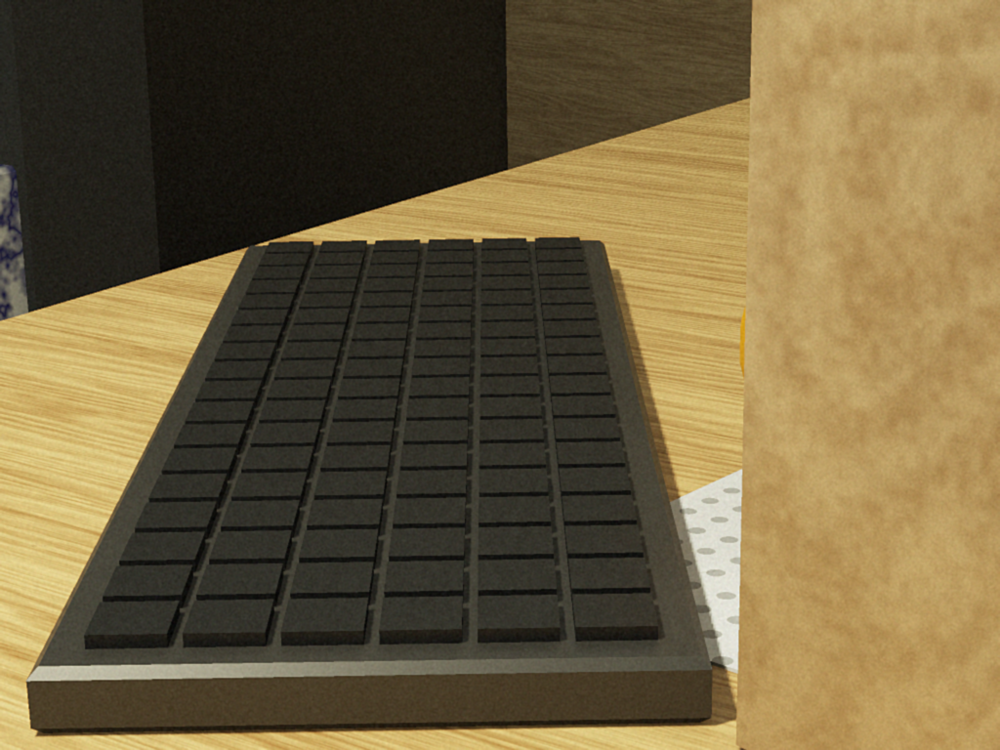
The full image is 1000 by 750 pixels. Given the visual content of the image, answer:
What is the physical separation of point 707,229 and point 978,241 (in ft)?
1.591

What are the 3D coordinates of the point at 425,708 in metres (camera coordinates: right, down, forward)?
(-0.014, 0.064, 0.376)

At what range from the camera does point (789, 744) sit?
0.359m

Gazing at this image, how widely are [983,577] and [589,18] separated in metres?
4.017

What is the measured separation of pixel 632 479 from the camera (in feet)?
1.543

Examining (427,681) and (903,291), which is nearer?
(903,291)

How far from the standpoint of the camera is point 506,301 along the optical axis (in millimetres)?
620

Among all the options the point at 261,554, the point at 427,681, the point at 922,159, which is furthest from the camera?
the point at 261,554

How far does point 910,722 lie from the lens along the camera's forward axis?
0.338 metres

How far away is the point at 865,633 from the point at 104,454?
0.855 feet

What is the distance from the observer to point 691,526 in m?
0.476

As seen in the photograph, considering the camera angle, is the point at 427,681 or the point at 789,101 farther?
the point at 427,681

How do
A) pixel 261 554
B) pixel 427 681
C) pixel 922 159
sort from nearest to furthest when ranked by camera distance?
1. pixel 922 159
2. pixel 427 681
3. pixel 261 554

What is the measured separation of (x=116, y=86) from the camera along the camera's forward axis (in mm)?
1578

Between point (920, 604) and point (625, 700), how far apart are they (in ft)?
0.226

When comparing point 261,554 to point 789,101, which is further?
point 261,554

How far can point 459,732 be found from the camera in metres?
0.377

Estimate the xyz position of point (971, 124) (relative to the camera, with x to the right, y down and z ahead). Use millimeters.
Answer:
(73, -39, 304)

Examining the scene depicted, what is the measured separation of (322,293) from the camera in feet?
2.087

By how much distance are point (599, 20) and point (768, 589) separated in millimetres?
3963

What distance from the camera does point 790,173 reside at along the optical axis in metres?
0.331

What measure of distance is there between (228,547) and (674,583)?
0.096 metres

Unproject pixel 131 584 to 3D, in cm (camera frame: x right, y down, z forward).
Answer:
(-7.6, 4.3, 40.5)
